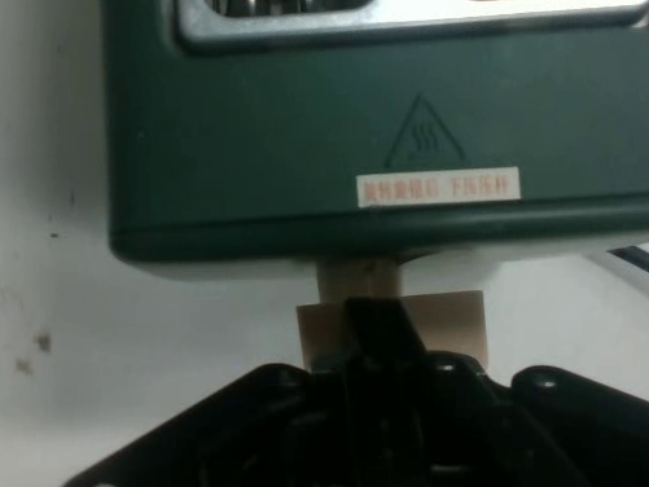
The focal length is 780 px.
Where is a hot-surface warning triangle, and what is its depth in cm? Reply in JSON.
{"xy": [425, 132], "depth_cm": 15.6}
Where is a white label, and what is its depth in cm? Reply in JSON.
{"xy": [437, 188], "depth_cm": 15.5}
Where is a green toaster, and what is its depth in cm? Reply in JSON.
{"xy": [349, 169], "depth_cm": 15.5}
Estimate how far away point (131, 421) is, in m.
0.31
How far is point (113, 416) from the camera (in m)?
0.31
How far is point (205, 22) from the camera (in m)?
0.16
